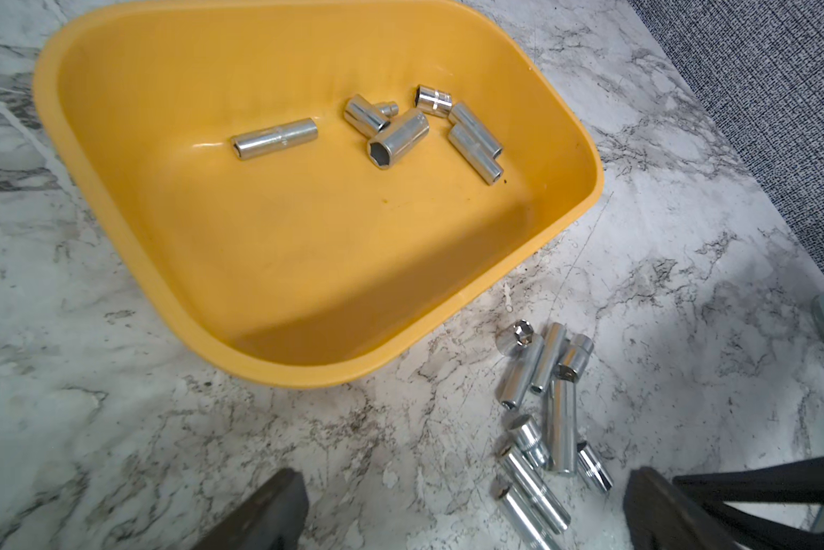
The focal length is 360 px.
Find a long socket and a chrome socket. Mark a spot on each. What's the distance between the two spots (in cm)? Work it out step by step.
Long socket: pixel (514, 463), depth ≈ 18.0 cm
Chrome socket: pixel (268, 139), depth ≈ 19.3 cm
Difference across the image ≈ 20.3 cm
Depth difference = 19.3 - 18.0 = 1.3 cm
Straight-line distance = √(difference across the image² + depth difference²) = √(20.3² + 1.3²) = 20.3 cm
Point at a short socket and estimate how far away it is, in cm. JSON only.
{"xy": [525, 431], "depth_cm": 19.0}
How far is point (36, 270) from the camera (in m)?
0.140
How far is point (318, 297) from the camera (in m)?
0.178
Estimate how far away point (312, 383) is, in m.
0.109
